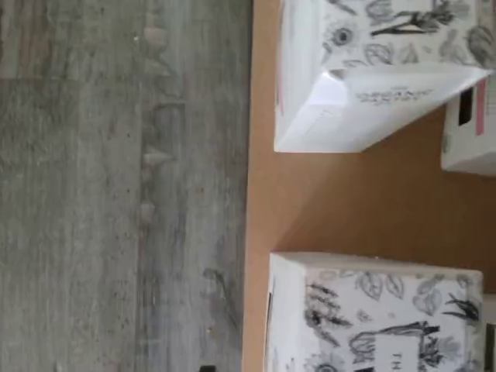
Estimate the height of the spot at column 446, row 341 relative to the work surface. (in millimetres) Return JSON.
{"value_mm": 187}
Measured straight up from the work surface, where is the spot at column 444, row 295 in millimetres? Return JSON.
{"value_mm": 186}
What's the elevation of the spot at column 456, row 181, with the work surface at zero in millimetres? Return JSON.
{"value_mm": 0}
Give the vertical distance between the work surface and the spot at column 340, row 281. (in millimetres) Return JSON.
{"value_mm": 185}
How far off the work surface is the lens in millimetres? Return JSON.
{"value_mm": 348}
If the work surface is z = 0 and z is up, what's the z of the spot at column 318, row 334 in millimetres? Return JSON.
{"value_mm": 185}
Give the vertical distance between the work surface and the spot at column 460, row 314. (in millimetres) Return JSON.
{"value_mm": 186}
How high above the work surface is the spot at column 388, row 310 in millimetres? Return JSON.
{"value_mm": 187}
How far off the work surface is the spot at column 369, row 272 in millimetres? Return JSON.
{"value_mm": 185}
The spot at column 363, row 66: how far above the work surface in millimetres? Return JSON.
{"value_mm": 184}
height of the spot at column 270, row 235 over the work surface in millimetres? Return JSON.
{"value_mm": 0}
